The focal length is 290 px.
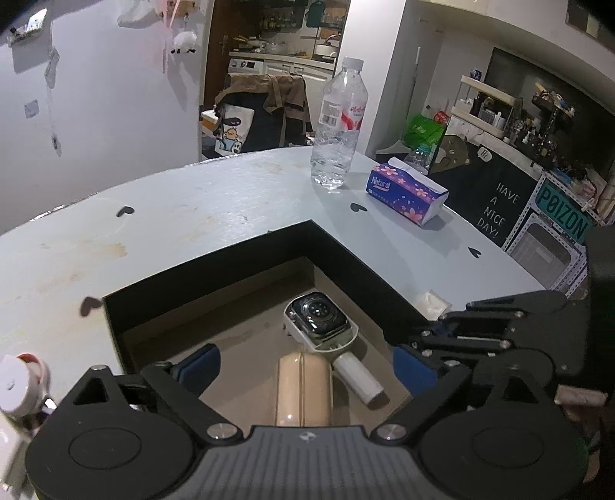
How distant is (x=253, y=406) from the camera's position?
0.201 meters

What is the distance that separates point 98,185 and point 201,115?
1.751 feet

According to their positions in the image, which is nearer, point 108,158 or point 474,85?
point 108,158

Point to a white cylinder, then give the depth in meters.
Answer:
(358,377), 0.213 meters

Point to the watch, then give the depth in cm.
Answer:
(317, 314), 23.7 cm

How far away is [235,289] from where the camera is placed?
0.842 feet

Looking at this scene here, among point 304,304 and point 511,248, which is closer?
point 304,304

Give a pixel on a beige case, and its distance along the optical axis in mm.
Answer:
[304,389], 175 mm

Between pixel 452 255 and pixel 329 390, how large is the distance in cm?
31.4

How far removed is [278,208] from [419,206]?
0.703ft

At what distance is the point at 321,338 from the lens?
0.738 ft

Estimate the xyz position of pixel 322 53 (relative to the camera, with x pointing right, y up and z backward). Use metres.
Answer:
(0.111, 1.612, -1.569)

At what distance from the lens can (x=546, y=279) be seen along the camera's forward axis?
1.065 m

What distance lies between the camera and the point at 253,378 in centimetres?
21.7

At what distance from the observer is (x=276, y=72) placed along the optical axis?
6.327 ft

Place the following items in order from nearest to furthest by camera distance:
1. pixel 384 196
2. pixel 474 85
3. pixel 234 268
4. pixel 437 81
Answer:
pixel 234 268 → pixel 384 196 → pixel 474 85 → pixel 437 81

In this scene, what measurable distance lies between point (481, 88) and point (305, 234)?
1.504 m

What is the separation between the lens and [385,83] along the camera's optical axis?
1.341m

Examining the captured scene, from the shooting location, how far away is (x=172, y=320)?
0.732 ft

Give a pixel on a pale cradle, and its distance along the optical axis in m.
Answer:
(338,340), 0.229 m

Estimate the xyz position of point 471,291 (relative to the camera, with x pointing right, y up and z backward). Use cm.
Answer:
(22.2, -1.5, -34.2)

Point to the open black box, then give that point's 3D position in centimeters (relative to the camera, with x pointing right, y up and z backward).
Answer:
[215,269], at (-7.4, 0.9, -22.6)
